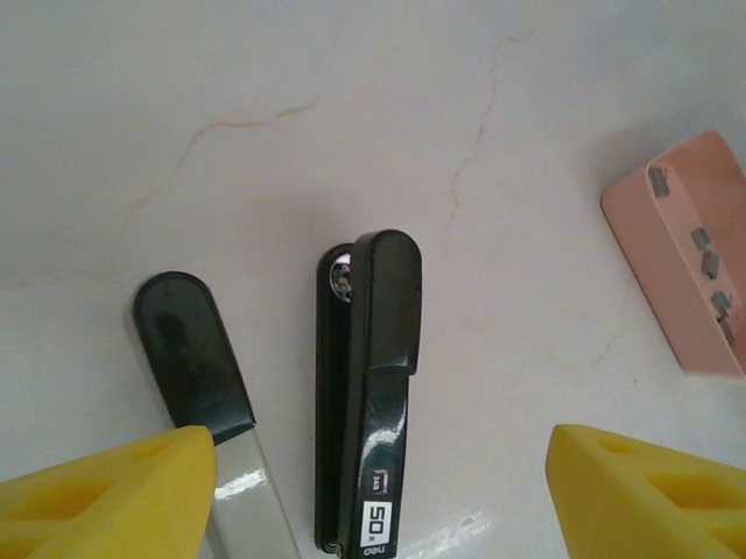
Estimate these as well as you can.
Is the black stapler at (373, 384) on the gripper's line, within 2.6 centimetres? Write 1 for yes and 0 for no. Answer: 0
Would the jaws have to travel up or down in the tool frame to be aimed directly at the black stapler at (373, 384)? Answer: down
